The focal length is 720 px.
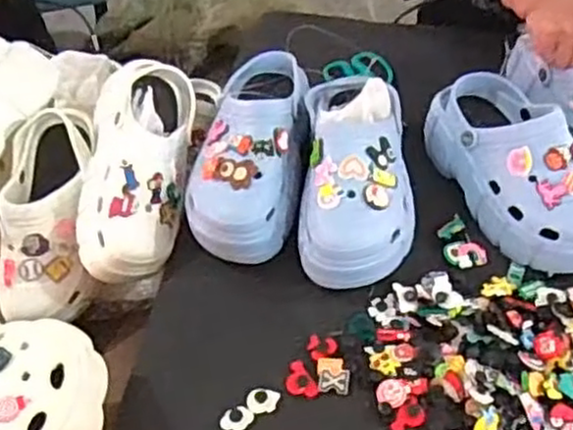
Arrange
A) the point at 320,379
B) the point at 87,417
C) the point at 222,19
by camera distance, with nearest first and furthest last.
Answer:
1. the point at 87,417
2. the point at 320,379
3. the point at 222,19

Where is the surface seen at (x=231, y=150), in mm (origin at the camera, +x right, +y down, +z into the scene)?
(-55, -64, 714)

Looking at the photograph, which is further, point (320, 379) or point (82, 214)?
point (82, 214)

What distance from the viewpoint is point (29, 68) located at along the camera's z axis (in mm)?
798

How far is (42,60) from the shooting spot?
2.650ft

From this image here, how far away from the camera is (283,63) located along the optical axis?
80.8 cm

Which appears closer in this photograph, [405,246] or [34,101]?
[405,246]

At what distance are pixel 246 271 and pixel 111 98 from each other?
250 millimetres

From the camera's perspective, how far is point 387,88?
28.93 inches

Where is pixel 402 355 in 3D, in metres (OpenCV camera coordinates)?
(0.106, 0.129, 0.654)

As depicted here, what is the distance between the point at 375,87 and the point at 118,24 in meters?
0.814

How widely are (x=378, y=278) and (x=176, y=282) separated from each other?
0.198 meters

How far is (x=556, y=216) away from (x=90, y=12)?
3.803ft

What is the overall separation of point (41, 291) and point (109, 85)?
0.772 feet

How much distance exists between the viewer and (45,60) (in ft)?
2.665

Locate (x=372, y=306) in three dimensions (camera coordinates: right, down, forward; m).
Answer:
(0.083, 0.089, 0.695)

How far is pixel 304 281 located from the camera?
27.97 inches

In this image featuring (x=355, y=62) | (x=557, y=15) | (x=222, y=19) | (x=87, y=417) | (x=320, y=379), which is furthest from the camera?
(x=222, y=19)

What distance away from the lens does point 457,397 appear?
0.624 meters

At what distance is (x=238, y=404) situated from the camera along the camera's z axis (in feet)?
2.086

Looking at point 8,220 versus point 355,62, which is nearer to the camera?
point 8,220

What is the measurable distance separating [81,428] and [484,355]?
351 mm

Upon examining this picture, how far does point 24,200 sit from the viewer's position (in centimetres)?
78.3
